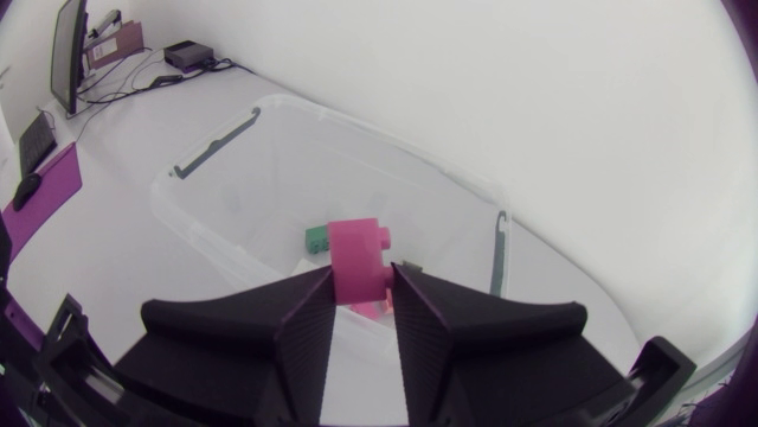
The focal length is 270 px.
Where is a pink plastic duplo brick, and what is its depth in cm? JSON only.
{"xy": [359, 252], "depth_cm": 9.5}
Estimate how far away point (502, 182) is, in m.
0.47
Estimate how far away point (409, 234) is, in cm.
32.4
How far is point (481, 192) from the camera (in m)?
0.25
